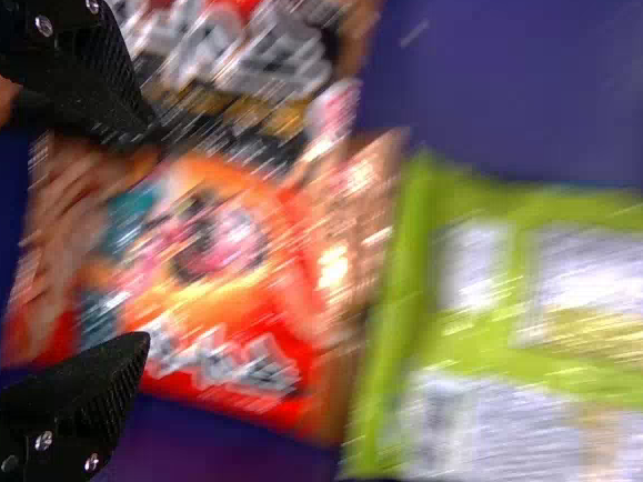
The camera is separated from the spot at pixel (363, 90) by 10.1 inches.
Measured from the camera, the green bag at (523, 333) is 8.3 inches away.
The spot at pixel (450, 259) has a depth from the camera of 9.0 inches.
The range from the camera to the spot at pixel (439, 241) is 9.1 inches.
